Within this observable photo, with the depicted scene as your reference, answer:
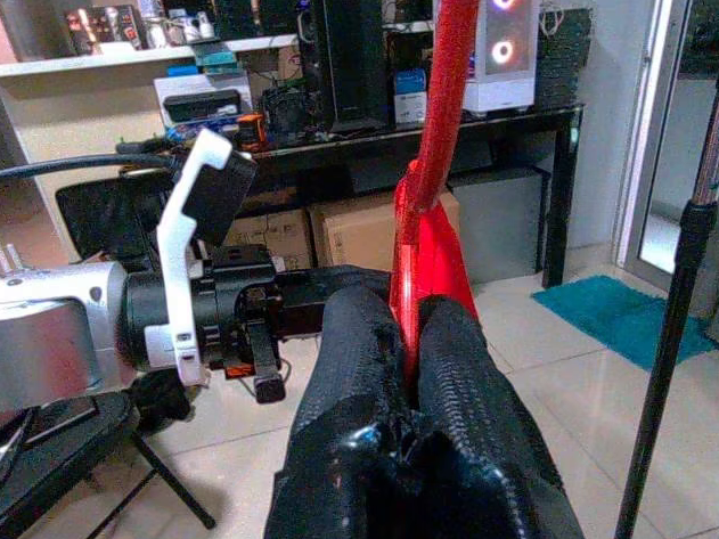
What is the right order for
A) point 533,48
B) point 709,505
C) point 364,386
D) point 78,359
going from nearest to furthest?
point 364,386 → point 78,359 → point 709,505 → point 533,48

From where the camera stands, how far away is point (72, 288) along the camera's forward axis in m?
0.21

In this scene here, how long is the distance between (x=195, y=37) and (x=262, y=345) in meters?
1.51

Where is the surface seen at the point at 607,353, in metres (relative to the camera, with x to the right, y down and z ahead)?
(0.705, 0.239, 1.289)

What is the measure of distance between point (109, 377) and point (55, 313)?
0.04 m

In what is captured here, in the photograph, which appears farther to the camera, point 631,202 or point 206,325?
point 631,202

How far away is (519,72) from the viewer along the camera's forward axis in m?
1.30

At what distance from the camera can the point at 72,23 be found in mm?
1377

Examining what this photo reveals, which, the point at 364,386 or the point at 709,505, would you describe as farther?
the point at 709,505

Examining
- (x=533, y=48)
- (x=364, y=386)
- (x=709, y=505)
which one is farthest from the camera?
(x=533, y=48)

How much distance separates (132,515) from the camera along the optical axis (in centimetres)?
103.8

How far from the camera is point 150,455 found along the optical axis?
1014mm

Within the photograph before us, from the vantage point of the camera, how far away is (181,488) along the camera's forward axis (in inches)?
40.46

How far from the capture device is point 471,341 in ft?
0.24

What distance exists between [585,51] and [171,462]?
1641mm

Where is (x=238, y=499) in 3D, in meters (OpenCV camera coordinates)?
(-0.272, 0.517, 1.028)

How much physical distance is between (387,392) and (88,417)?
3.295 feet

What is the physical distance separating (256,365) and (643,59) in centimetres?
172.4

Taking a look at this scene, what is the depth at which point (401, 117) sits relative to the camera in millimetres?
1453

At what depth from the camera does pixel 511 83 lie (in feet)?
4.28

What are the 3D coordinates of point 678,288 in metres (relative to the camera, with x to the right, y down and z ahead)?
(0.395, 0.024, 0.560)

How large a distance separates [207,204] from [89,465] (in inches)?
33.39

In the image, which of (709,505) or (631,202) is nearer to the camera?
(709,505)
